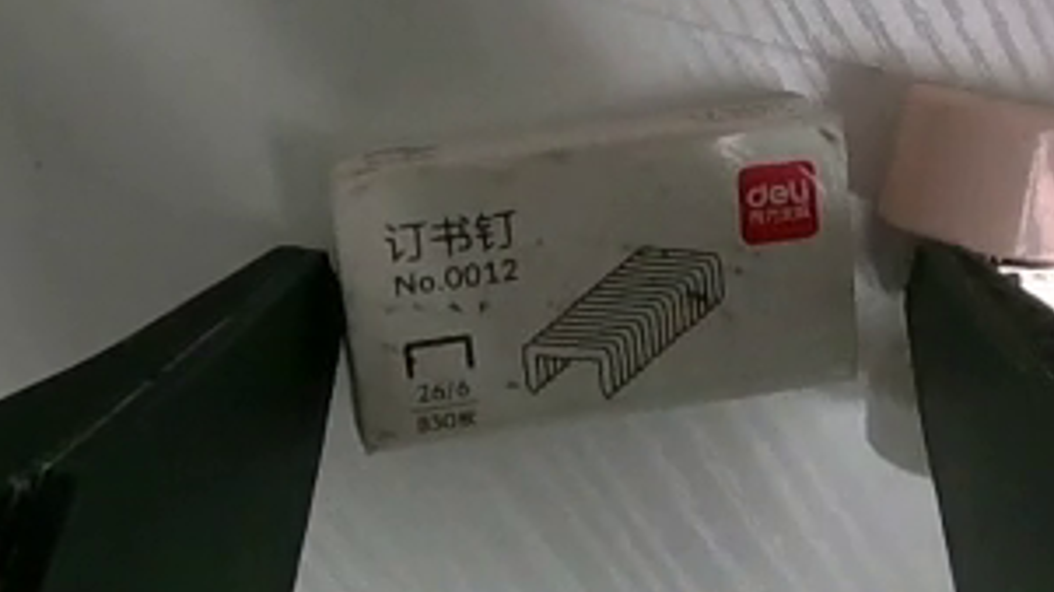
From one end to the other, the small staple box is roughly 54 mm.
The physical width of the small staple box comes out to 31 mm.
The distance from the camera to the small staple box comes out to 143 mm.
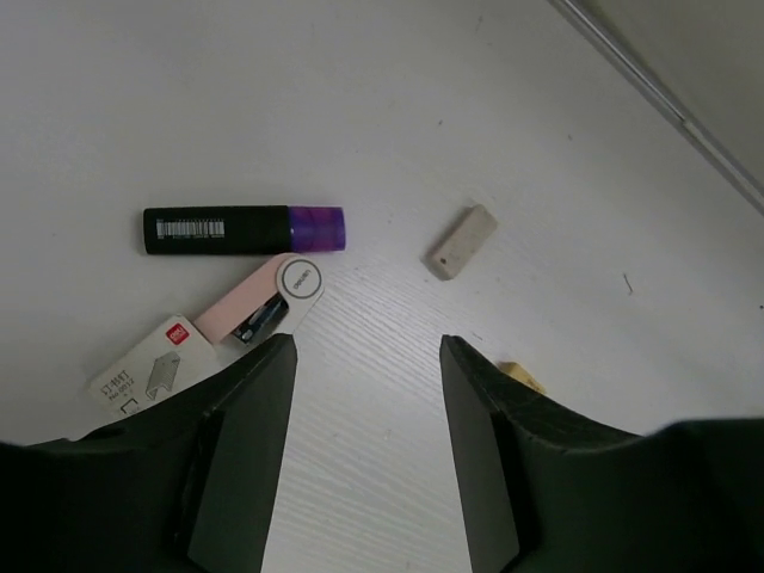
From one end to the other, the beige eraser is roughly 57 mm.
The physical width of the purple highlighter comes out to 26 mm.
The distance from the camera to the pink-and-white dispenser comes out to 237 mm.
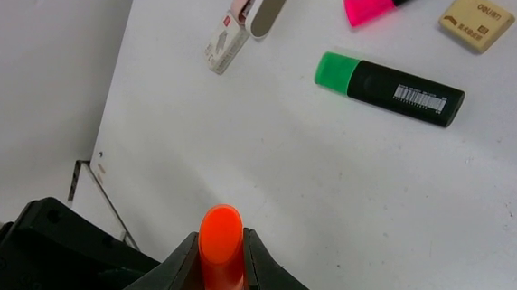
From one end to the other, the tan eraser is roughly 33 mm.
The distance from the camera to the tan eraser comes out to 204 mm.
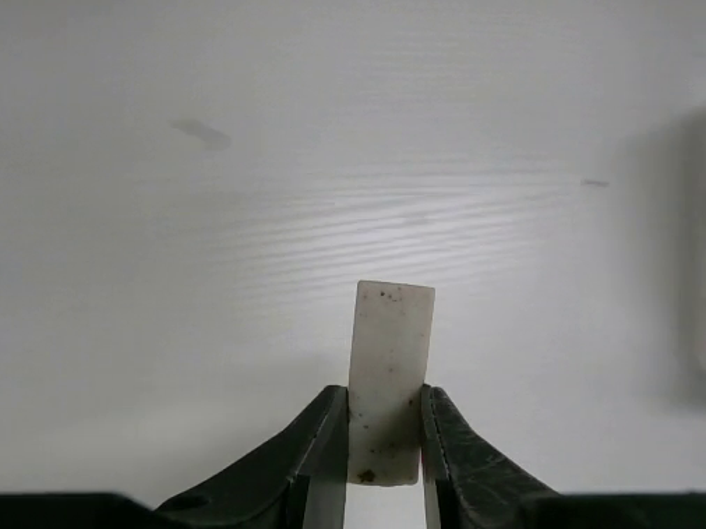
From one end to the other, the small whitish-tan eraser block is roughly 53 mm.
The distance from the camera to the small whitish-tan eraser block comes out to 143 mm.
